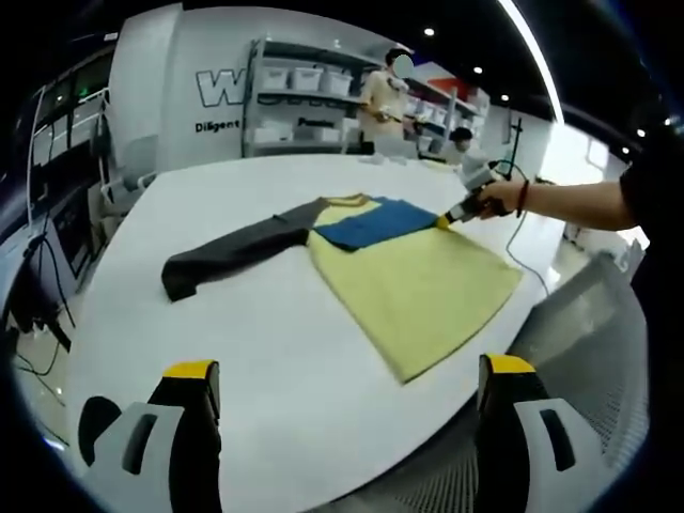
I'd like to know the distance between the long-sleeved garment at x=417, y=280 and the person at x=385, y=102.
Answer:
1729 millimetres.
I'd like the distance from the camera to the long-sleeved garment at x=417, y=280.
Answer:
315 millimetres.
At what distance from the camera does the white table at x=267, y=353 appear?
Answer:
195 millimetres.
Tell me how far into the scene the dark grey sleeve at x=230, y=251 sits, measured from the camera.
Answer:
301 millimetres.
Which is further into the scene, the person at x=385, y=102 or the spot at x=435, y=290?
Answer:
The person at x=385, y=102.
Identify the one closer to the camera: the spot at x=274, y=337 or the spot at x=212, y=84.
Answer:
The spot at x=274, y=337.
